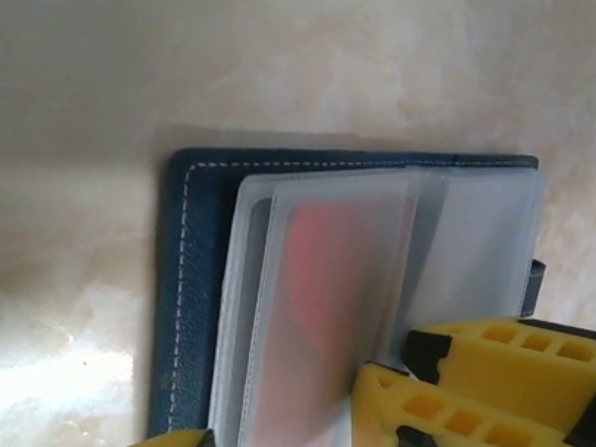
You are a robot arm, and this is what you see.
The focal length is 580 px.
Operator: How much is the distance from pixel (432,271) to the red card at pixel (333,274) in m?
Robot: Approximately 0.047 m
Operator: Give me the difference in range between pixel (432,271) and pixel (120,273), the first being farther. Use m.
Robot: Approximately 0.062 m
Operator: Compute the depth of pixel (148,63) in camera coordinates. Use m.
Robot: Approximately 0.112 m
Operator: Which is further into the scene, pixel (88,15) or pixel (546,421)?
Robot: Pixel (546,421)
